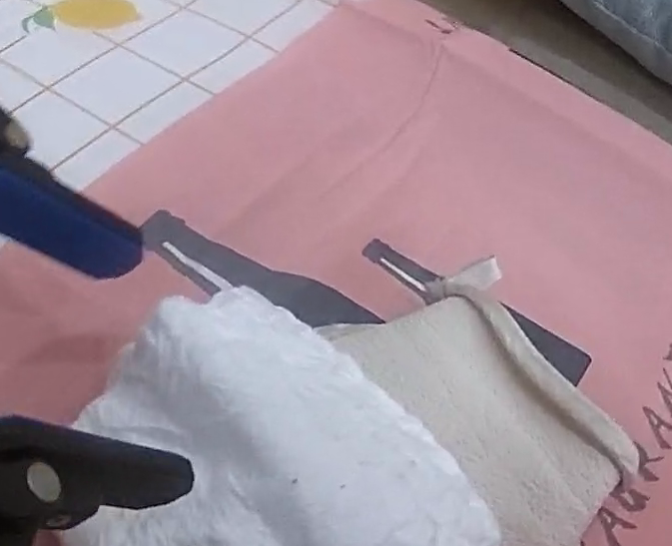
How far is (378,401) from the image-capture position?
0.709ft

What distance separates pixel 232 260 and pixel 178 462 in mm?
141

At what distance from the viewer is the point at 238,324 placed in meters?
0.21

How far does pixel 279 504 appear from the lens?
0.621 ft

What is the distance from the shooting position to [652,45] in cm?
41.0

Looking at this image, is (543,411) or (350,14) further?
(350,14)

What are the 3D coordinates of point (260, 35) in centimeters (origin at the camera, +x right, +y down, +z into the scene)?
(-4.2, -12.7, 38.5)

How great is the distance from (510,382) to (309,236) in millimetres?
105

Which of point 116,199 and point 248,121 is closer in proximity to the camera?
point 116,199

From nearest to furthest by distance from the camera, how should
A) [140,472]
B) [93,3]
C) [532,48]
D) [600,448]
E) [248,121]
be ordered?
1. [140,472]
2. [600,448]
3. [248,121]
4. [93,3]
5. [532,48]

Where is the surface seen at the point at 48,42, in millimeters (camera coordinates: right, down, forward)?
(-153, -126, 366)

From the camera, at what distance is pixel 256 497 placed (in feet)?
0.63

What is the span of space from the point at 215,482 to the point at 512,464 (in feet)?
0.30

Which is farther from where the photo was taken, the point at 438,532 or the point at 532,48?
the point at 532,48

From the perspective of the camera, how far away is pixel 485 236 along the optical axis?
314 mm

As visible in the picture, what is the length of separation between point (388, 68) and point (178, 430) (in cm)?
23.7

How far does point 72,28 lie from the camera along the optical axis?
0.38 metres

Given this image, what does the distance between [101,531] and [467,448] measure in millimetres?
113

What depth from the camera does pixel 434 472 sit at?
20.0 centimetres

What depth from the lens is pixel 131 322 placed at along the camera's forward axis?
26.4 centimetres

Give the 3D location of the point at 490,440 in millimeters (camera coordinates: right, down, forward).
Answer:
(48, 52, 225)

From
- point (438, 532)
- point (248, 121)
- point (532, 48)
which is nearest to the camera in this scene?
point (438, 532)
